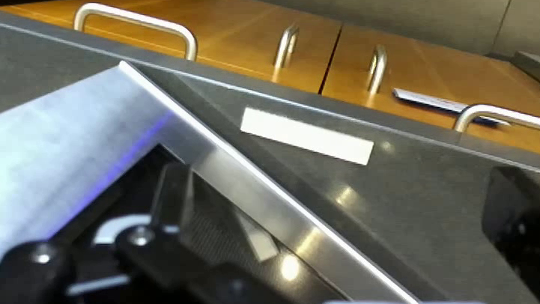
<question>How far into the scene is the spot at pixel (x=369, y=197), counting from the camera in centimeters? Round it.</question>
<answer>About 33 cm.</answer>
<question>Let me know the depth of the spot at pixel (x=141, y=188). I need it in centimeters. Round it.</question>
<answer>Maybe 23 cm.</answer>
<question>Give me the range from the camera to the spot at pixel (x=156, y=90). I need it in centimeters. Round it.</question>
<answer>About 31 cm from the camera.</answer>
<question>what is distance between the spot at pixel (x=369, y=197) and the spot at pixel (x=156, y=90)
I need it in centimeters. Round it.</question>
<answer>That's roughly 14 cm.</answer>
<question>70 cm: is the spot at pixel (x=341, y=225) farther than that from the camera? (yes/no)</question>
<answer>no</answer>
